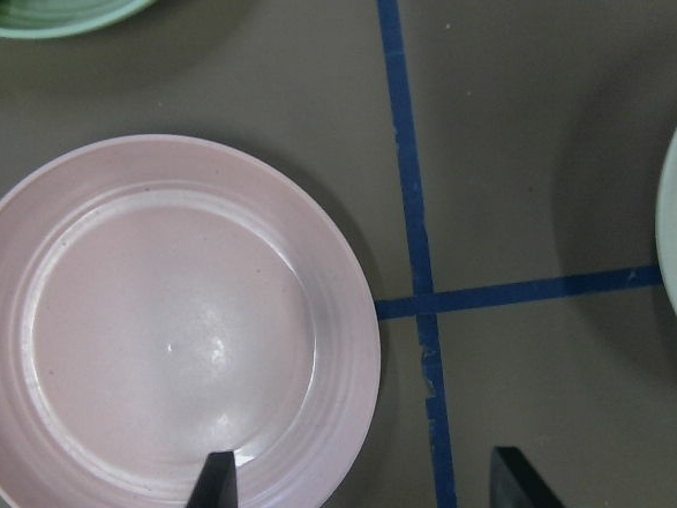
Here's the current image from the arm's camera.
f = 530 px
Sighting down the gripper, is the pink plate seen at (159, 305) within 2 in of that line? Write 1 for yes and 0 for no.
0
how far do I still have to push forward to be even with the pink plate
About 4.3 in.
